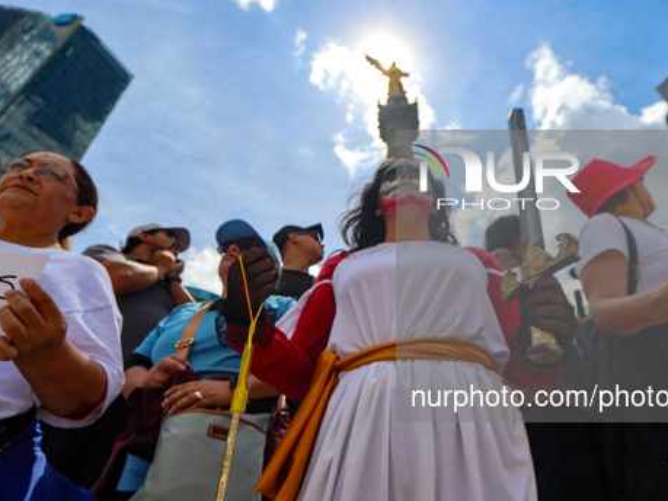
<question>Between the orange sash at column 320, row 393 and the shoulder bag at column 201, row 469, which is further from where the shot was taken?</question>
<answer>shoulder bag</answer>
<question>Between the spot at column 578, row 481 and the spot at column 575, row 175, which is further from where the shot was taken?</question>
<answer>spot at column 578, row 481</answer>
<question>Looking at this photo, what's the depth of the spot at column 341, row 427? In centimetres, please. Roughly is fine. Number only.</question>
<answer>112</answer>
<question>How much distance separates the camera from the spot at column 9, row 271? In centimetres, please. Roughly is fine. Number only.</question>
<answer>103</answer>
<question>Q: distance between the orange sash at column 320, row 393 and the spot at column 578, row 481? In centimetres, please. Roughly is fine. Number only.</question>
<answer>94</answer>
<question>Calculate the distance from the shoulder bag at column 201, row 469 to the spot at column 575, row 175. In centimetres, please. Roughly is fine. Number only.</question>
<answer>116</answer>
